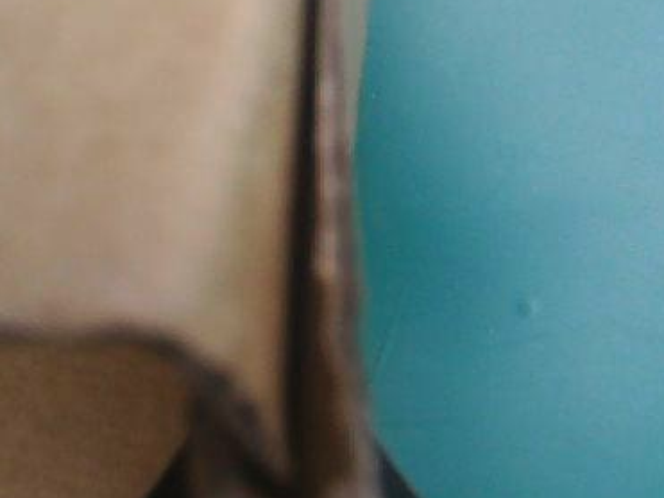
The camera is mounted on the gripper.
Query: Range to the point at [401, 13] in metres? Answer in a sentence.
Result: In camera coordinates, the point at [401, 13] has a depth of 0.221 m.
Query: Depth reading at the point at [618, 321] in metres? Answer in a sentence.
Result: Measured from the camera, the point at [618, 321] is 0.228 m away.
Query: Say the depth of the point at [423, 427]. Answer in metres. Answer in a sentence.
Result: The camera is separated from the point at [423, 427] by 0.236 m.
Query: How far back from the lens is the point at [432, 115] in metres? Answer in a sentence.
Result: The z-distance from the camera to the point at [432, 115] is 0.224 m.
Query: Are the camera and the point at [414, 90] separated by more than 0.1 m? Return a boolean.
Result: True
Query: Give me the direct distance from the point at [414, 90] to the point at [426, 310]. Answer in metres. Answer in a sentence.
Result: The point at [414, 90] and the point at [426, 310] are 0.057 m apart.
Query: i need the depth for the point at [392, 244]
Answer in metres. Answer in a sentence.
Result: Looking through the camera, the point at [392, 244] is about 0.230 m away.
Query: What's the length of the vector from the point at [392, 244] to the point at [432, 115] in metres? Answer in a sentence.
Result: The distance separating the point at [392, 244] and the point at [432, 115] is roughly 0.034 m.
